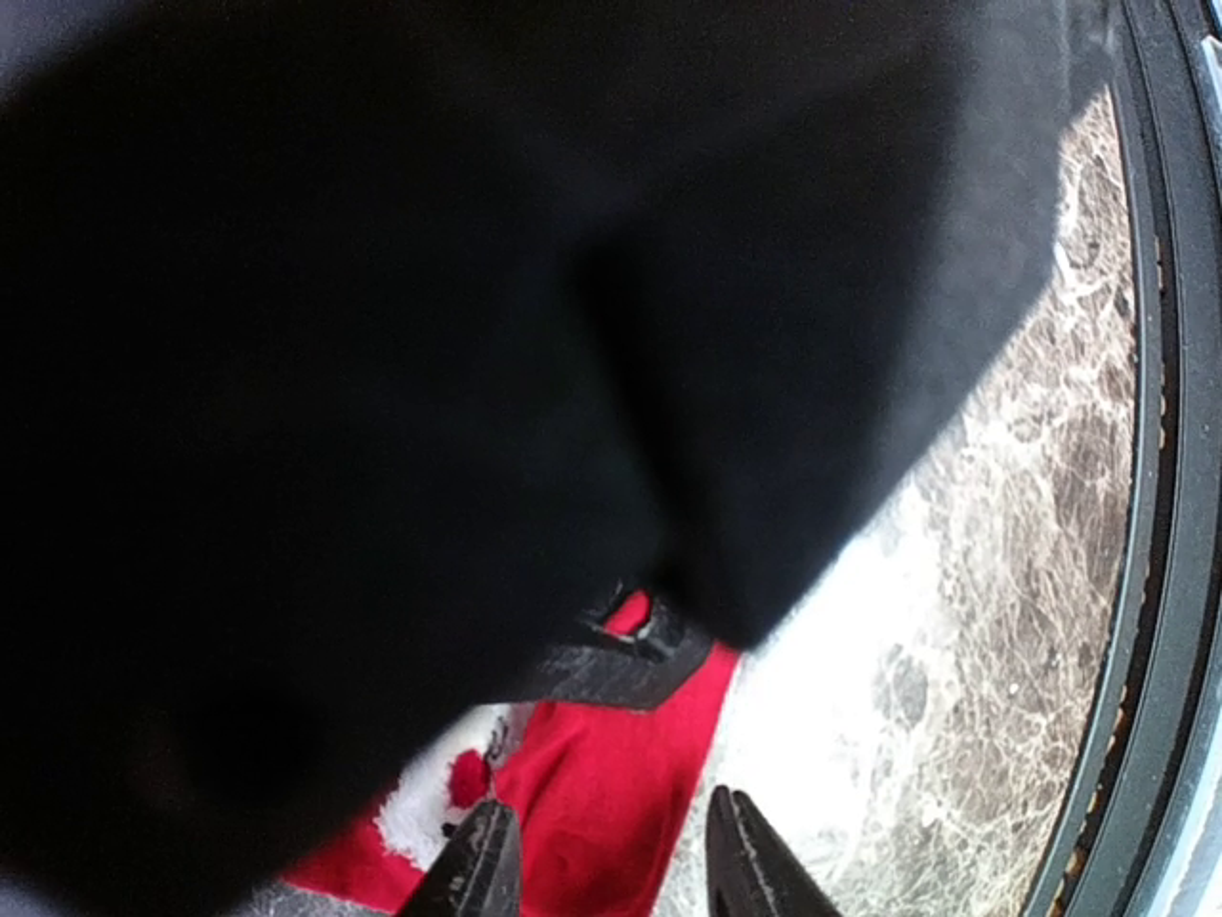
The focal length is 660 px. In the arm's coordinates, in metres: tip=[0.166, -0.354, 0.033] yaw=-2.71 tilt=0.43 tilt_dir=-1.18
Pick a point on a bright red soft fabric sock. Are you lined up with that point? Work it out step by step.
Bright red soft fabric sock: pixel (600, 782)
Going straight down, the gripper lands at: (606, 762)
Error right in the image ~ -0.002 m
Error up in the image ~ -0.005 m
Image right, in the arm's axes = (cos(yaw), sin(yaw)) = (cos(-2.71), sin(-2.71)) = (-0.908, -0.418)
Image up, in the arm's axes = (-sin(yaw), cos(yaw)) = (0.418, -0.908)
Move = error right * image right + error up * image up = -0.002 * (-0.908, -0.418) + (-0.005) * (0.418, -0.908) = (0.000, 0.005) m
Goal = tip + move = (0.166, -0.354) + (0.000, 0.005) = (0.166, -0.349) m
Length of the move = sqrt(0.000**2 + 0.005**2) = 0.005 m
Lined up (within 0.02 m)? 0.005 < 0.02, so yes
